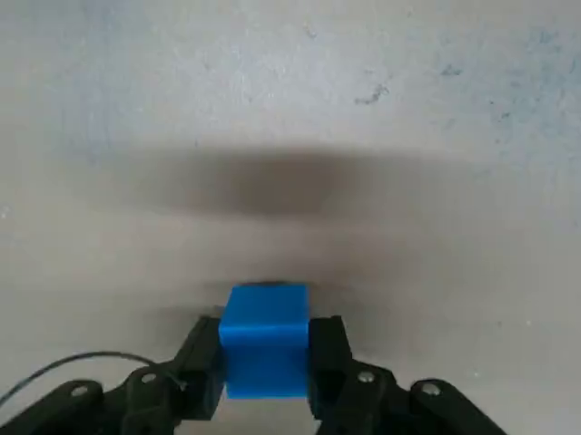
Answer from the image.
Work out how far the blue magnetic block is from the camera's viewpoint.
About 5 in.
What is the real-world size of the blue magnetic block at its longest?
2 in, roughly.
